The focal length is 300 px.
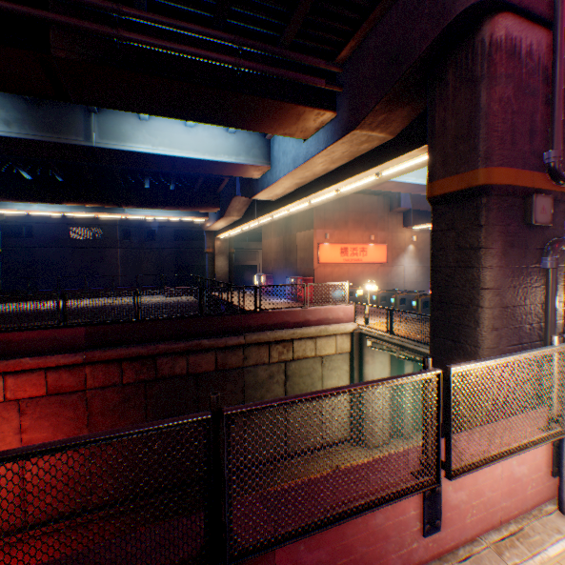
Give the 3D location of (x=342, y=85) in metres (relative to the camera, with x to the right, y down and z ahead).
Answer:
(1.72, -5.71, 8.77)

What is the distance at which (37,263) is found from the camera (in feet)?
120

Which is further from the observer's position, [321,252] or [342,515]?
[321,252]

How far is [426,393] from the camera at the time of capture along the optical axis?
3052 millimetres

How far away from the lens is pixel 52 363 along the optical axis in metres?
10.5

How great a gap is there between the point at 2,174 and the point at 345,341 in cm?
2333

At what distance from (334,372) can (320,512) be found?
43.9 feet

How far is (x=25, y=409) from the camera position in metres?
10.5

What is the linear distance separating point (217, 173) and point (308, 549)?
48.8ft

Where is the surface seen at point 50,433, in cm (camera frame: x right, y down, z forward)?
(-836, 543, 1081)

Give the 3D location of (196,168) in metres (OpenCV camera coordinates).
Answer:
(-4.01, -5.35, 14.02)

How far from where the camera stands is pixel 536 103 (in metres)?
6.14

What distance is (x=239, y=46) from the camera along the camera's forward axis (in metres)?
7.60

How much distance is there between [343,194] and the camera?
1363 cm

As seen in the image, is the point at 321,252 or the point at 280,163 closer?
the point at 280,163

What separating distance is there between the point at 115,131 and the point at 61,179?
11645mm

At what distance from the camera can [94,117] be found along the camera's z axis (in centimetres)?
1121

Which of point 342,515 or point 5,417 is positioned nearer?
point 342,515

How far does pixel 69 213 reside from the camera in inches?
1003

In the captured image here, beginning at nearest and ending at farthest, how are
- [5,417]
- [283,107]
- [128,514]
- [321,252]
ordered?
1. [283,107]
2. [5,417]
3. [128,514]
4. [321,252]

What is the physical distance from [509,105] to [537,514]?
6.65 m

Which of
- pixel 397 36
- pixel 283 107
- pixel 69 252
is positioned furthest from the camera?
pixel 69 252

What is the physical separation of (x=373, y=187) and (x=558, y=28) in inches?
489
